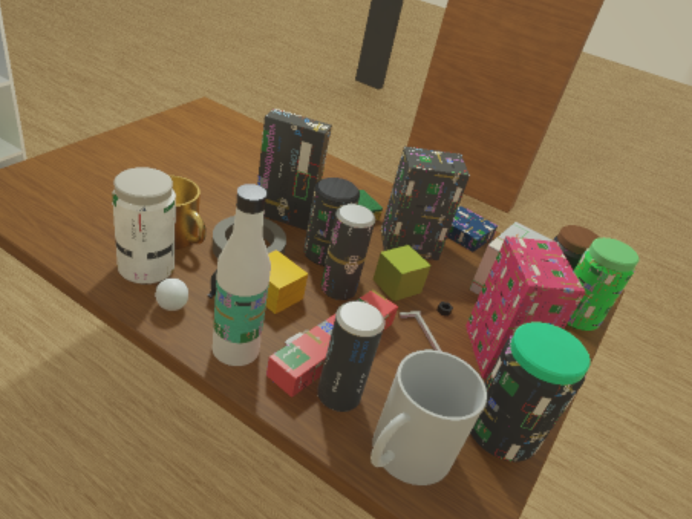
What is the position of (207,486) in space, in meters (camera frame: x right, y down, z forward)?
(-0.314, 0.515, 1.297)

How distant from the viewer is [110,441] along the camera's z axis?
1.334 m

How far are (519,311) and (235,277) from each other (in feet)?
1.099

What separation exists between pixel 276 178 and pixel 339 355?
0.394m

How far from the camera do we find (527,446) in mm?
660

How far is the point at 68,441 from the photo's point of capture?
131.0 cm

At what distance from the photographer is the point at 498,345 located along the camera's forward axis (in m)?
0.746

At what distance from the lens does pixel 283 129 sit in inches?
34.89

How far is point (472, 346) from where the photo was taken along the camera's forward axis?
0.826 m

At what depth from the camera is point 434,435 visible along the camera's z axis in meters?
0.580

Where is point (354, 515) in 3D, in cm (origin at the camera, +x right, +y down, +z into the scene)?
(2.0, 57.9, 131.7)

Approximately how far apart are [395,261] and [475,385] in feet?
0.913

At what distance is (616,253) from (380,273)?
12.60 inches

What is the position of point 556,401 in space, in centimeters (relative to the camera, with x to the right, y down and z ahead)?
(21.3, 14.5, 61.4)

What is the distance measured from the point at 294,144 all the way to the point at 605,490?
121.8 centimetres

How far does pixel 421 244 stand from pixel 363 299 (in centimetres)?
19.2

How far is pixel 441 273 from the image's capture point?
950 mm

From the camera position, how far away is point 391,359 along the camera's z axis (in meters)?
0.776
